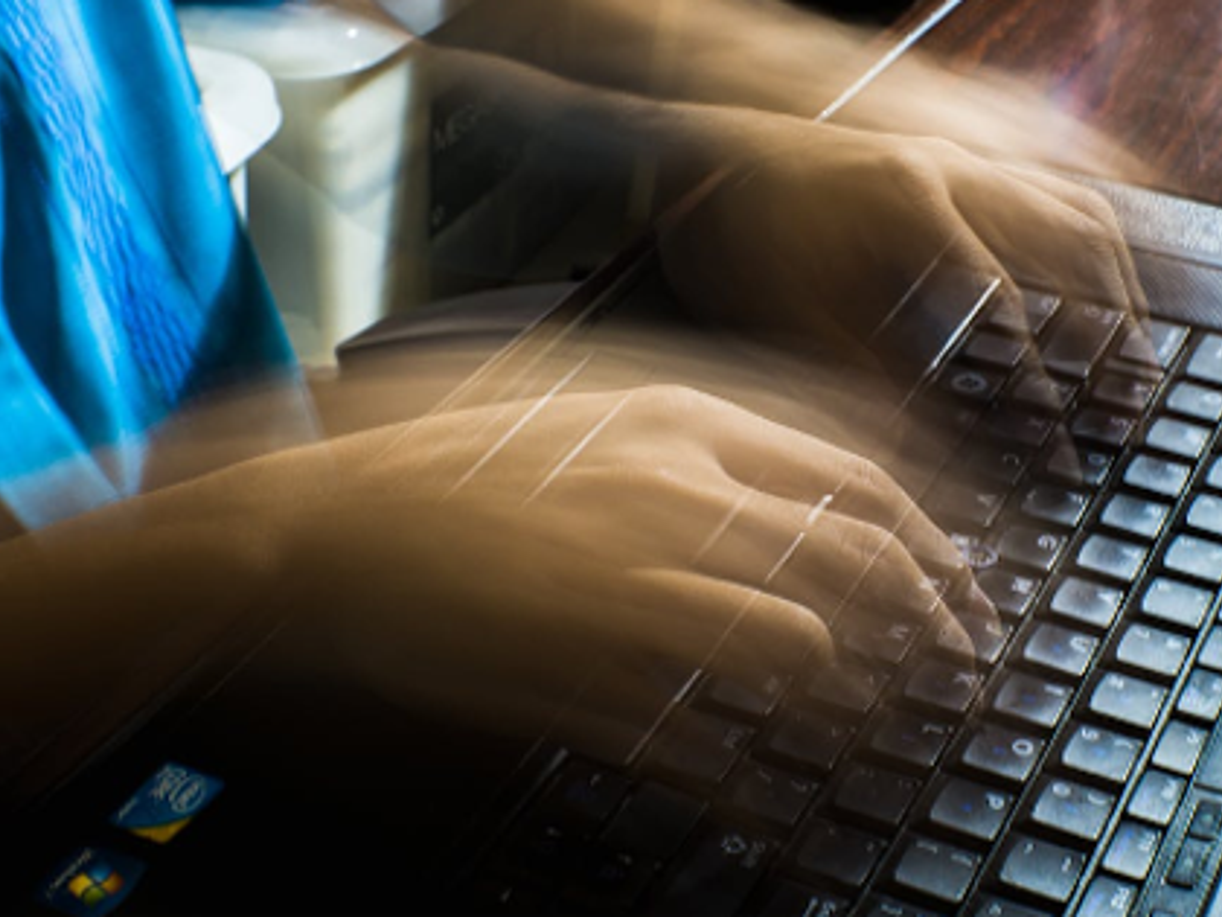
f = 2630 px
camera range to the black key @ [699, 746] (centimetres) = 43
